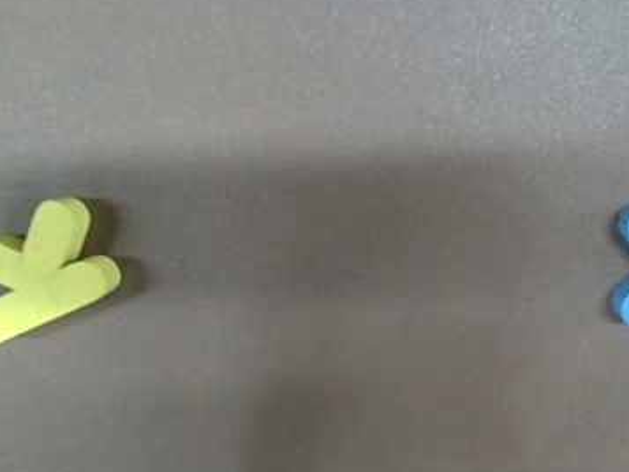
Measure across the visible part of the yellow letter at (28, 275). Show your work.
Physical span ≈ 2.0 cm
Edge pixels: (9, 235), (50, 321)
Span in pixels = √((50 - 9)² + (321 - 235)²) = 95 px
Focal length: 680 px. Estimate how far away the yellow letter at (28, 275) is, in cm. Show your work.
Depth = focal length × physical span / span in pixels = 680 × 2.0 / 95 = 14.3 cm
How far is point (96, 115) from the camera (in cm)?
13.8
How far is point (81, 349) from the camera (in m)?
0.150
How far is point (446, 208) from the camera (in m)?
0.139
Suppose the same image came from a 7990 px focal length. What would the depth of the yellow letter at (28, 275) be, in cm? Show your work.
Depth = focal length × physical span / span in pixels = 7990 × 2.0 / 95 = 168.2 cm
